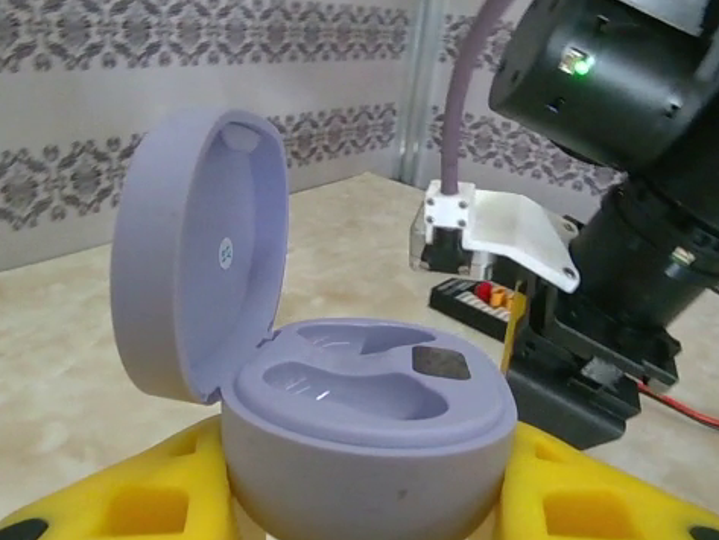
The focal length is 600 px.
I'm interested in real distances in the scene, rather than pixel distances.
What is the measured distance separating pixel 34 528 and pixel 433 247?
22.0 centimetres

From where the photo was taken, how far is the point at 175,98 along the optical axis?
597 millimetres

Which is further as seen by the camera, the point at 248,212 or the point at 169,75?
the point at 169,75

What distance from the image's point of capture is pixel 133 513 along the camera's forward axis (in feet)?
0.231

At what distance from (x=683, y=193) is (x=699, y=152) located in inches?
0.64

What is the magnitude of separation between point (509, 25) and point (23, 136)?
2.023 ft

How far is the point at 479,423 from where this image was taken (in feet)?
0.232

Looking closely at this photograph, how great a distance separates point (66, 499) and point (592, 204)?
82.1cm

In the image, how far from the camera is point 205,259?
0.093 m

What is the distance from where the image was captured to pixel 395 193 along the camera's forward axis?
32.42 inches

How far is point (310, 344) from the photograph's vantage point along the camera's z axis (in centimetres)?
9.6

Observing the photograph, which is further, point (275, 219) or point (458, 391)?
point (275, 219)

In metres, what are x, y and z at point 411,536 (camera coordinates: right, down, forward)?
(0.006, 0.030, 0.068)

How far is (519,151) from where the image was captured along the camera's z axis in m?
0.845

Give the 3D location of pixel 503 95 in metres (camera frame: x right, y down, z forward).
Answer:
(0.054, -0.065, 0.219)

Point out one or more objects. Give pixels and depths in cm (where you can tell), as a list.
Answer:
- open lilac case (362, 466): 6.4 cm
- smooth lilac pebble case (342, 405)

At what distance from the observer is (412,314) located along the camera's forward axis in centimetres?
52.9

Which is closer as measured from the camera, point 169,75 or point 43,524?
point 43,524
